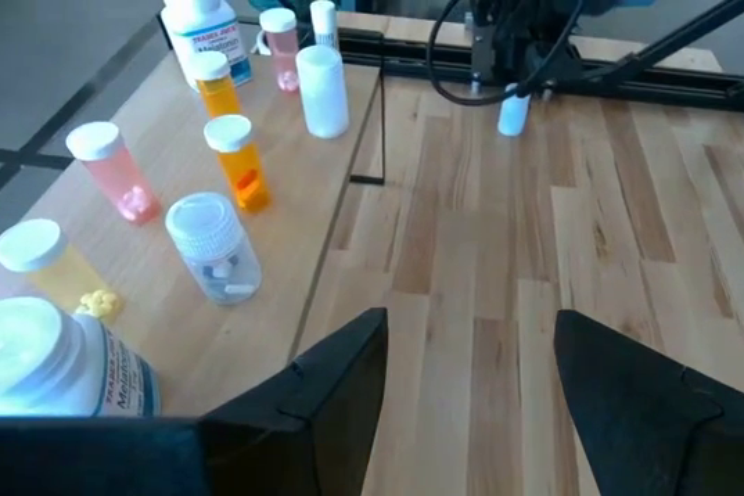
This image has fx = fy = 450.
In the real world, the longest dimension of the yellow bottle @ (229, 129) is about 6.3 cm.
The real-world width of the yellow bottle @ (229, 129) is close to 2.4 cm.
